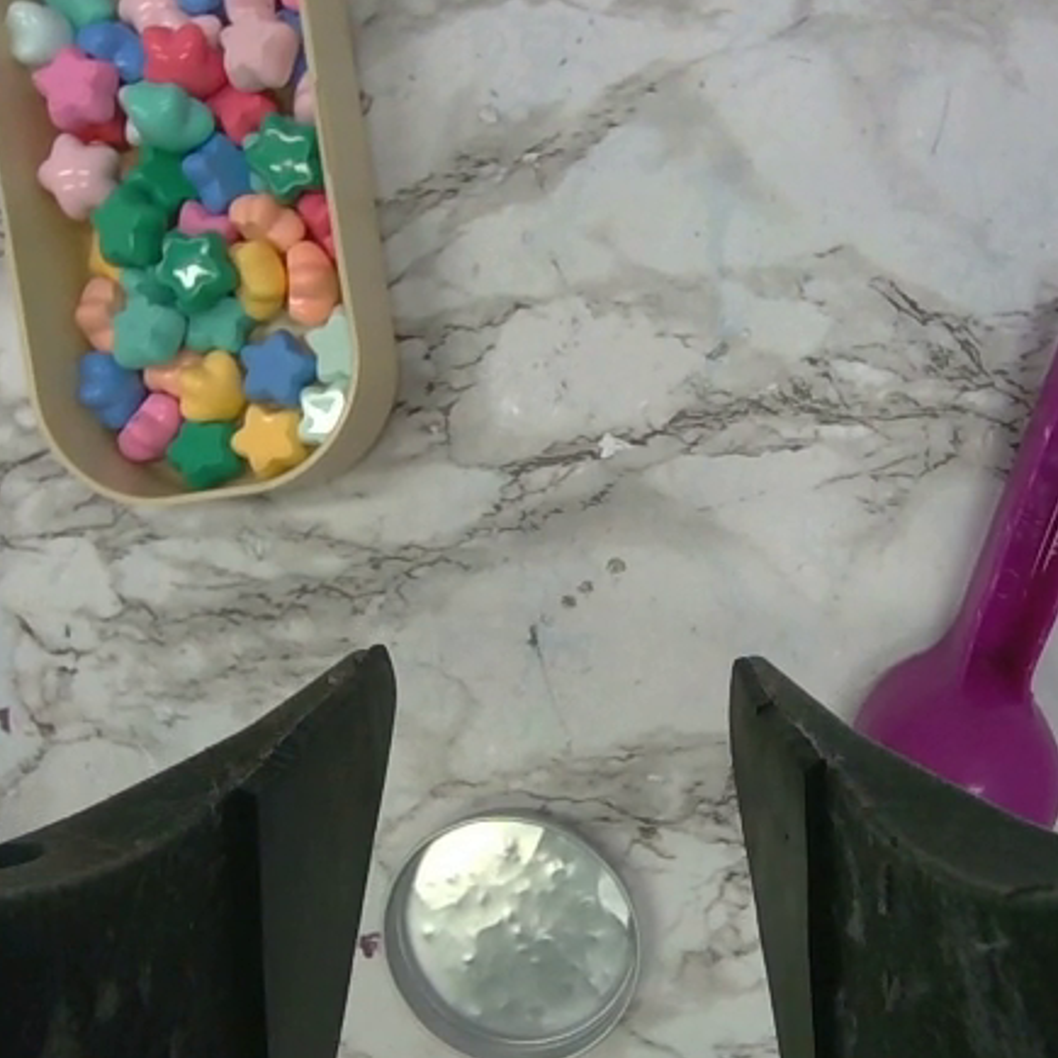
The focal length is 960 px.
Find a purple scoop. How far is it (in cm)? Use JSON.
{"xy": [957, 708], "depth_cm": 26.4}
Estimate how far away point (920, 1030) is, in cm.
6.4
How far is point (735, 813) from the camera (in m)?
0.305
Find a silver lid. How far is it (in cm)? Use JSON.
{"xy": [514, 937], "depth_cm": 31.8}
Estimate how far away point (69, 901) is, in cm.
6.1
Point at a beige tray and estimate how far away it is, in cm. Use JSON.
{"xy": [47, 246], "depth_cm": 28.3}
